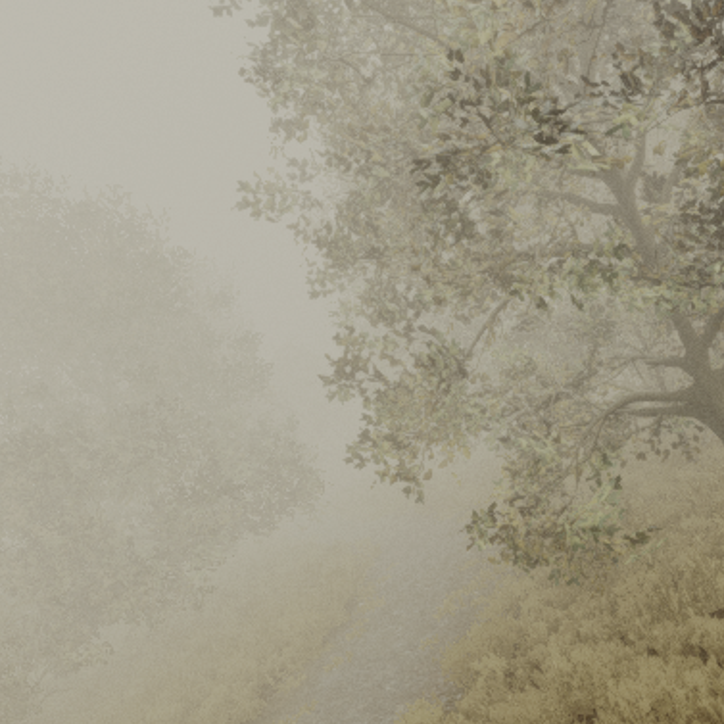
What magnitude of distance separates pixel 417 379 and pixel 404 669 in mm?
4735

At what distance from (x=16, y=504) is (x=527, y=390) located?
12499 mm

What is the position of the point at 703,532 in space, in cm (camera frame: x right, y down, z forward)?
(561, 280, 952)

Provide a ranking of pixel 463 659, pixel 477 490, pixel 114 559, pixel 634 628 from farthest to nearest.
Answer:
1. pixel 477 490
2. pixel 114 559
3. pixel 463 659
4. pixel 634 628

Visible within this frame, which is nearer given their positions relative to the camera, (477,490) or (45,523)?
(45,523)

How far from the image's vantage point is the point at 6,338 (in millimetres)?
18376

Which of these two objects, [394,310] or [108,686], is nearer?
[394,310]

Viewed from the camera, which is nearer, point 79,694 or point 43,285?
point 79,694

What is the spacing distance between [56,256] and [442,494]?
597 inches

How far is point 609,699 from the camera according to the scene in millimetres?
5704

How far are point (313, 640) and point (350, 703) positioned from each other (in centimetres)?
334

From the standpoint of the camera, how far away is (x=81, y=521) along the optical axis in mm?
15074

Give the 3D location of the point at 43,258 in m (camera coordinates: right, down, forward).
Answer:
(-9.02, -2.91, 18.49)

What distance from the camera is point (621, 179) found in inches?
338

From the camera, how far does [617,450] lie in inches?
369

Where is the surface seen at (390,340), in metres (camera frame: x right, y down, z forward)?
(0.46, -0.29, 9.14)

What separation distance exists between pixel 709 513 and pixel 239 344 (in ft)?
56.4

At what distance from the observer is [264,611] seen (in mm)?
14980

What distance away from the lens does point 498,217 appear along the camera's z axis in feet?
24.5

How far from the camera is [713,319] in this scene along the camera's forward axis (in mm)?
8355

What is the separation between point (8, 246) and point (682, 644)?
62.3ft

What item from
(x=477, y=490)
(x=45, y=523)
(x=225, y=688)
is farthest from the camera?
(x=477, y=490)

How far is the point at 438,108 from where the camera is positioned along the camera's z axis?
533 centimetres
